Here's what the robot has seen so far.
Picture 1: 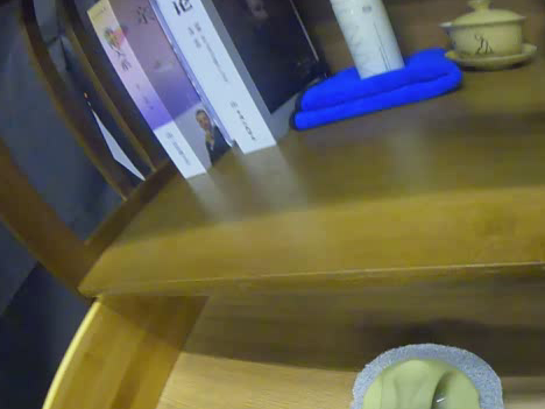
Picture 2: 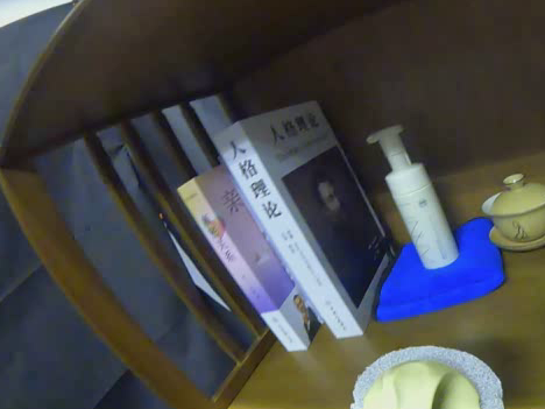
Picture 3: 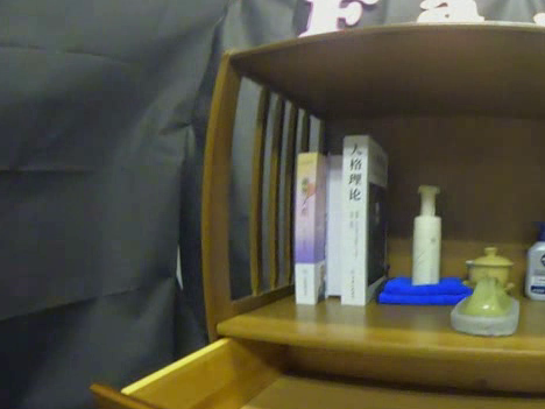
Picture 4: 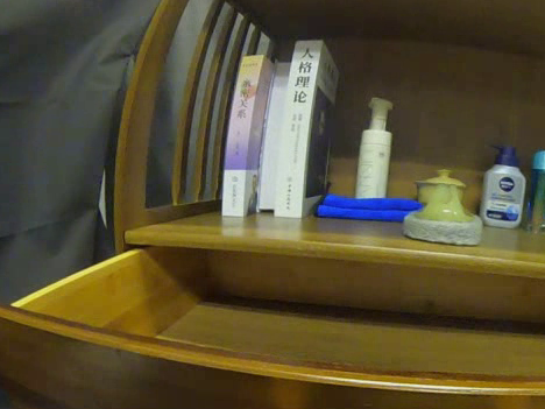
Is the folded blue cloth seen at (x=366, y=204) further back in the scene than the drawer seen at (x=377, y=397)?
yes
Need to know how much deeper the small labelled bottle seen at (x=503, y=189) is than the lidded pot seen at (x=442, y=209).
~15.6 cm
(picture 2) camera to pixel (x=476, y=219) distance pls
~43.7 cm
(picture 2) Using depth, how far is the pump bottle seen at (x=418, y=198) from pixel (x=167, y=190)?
~27.5 cm
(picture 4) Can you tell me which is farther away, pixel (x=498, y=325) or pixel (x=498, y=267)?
pixel (x=498, y=325)
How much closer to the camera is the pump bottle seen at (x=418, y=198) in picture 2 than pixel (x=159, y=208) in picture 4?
5.7 cm
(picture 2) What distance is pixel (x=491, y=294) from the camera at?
~30.6 cm
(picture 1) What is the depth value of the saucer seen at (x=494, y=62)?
~27.6 cm
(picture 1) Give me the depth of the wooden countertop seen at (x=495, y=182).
~14.9 cm
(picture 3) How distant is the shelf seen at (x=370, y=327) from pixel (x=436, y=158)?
~42.9 cm
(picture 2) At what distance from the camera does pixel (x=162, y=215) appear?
~41.0 cm
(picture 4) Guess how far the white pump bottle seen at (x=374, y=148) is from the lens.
~52.6 cm
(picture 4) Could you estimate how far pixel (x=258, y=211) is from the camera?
~51.6 cm
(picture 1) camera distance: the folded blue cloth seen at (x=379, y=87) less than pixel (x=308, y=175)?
no
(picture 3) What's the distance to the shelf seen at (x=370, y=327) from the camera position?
~37.7 cm
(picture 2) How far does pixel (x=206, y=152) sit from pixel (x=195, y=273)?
~18.3 cm
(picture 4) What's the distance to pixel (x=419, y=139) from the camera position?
~60.5 cm
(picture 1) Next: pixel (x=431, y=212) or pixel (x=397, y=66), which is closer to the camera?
pixel (x=431, y=212)
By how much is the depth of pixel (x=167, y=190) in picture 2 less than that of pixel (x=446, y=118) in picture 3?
23.2 cm
